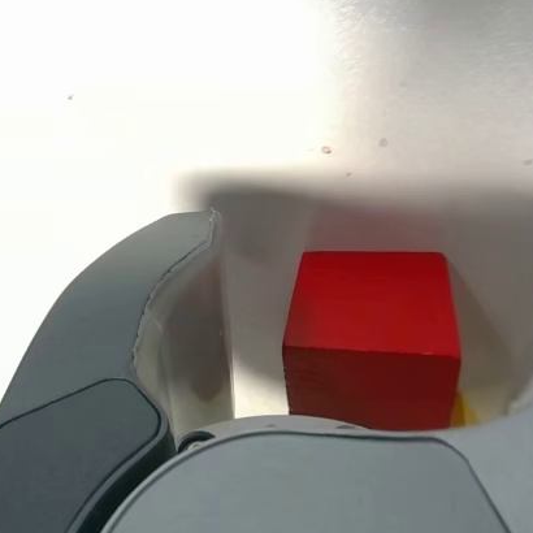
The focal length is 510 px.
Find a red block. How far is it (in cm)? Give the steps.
Pixel: (371, 339)
Edges: (284, 341), (458, 341)
Apparent size = 458 − 284 = 174 px
True size ≈ 3.8 cm
Distance from the camera = focal length × true size / apparent size = 510 × 3.8 / 174 = 11.1 cm
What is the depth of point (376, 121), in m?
0.124
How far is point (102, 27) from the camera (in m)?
0.128
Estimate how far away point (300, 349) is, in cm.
11.6
